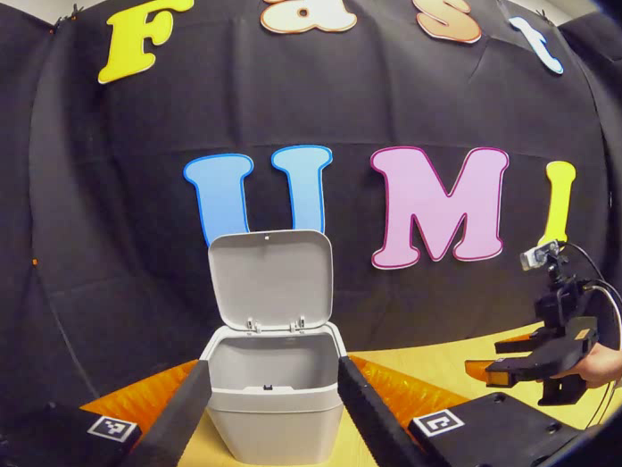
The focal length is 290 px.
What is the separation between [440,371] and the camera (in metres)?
0.653

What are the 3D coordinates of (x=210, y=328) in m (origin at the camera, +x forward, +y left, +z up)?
(0.764, 0.289, -0.322)

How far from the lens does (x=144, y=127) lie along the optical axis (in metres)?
0.584

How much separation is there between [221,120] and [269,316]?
0.498m

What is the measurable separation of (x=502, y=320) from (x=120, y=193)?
3.942ft

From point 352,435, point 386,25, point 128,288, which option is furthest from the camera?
point 128,288

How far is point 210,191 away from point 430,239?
544mm

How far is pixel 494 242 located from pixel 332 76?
0.626 m

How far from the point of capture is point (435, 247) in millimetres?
661

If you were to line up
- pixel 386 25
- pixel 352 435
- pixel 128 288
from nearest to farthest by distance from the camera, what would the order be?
pixel 352 435
pixel 386 25
pixel 128 288

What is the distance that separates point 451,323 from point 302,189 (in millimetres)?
607

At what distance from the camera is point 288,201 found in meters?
0.654

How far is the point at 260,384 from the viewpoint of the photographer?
1.780 feet

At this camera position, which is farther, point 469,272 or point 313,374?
point 469,272

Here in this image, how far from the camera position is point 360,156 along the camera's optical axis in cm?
63.2

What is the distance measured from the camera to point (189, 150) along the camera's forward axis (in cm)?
60.8

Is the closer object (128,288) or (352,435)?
(352,435)

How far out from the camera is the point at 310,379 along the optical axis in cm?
53.4

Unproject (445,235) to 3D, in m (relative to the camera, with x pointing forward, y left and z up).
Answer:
(0.652, -0.335, -0.007)

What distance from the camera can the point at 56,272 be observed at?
1.748ft

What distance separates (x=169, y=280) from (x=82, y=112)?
611 millimetres

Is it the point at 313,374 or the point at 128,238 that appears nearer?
the point at 313,374

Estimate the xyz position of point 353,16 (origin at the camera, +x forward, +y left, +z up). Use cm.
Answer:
(54.3, -14.3, 64.5)
